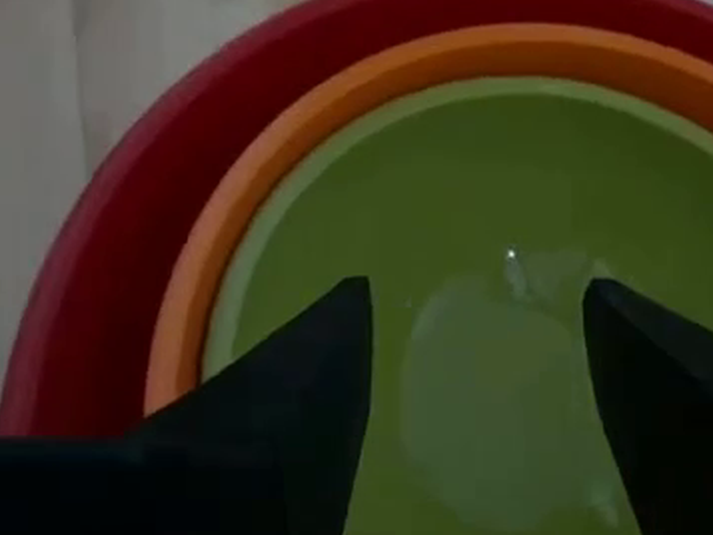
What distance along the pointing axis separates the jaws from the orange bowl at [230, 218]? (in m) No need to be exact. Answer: 0.07 meters
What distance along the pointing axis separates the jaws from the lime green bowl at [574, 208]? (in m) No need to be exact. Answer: 0.12 meters
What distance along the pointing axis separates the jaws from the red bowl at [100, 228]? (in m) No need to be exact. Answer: 0.06 meters
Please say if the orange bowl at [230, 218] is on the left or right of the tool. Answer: Left
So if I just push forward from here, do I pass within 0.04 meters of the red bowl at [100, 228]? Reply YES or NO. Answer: NO
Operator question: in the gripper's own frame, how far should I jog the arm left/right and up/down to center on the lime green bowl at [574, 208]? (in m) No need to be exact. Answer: 0.05 meters right, 0.03 meters down
